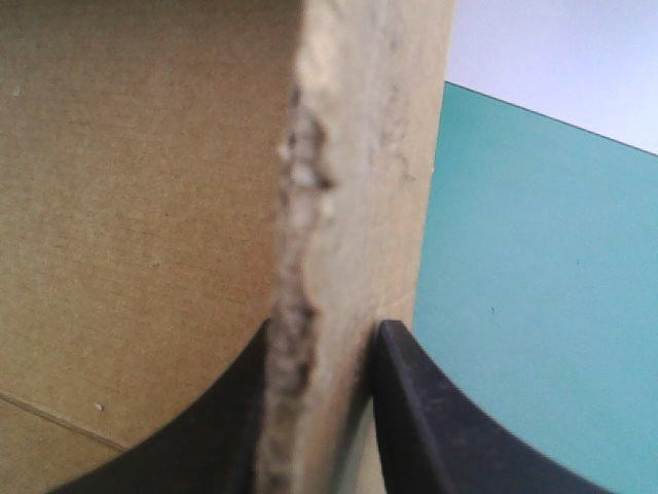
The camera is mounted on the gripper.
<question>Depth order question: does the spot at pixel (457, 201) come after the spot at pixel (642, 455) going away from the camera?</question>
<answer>yes</answer>
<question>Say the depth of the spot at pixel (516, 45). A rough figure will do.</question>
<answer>around 56 centimetres</answer>
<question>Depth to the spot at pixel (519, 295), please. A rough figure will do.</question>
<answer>around 44 centimetres</answer>
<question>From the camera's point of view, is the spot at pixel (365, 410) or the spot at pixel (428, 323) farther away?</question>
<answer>the spot at pixel (428, 323)</answer>
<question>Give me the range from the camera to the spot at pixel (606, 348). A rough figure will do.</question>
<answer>around 41 centimetres</answer>
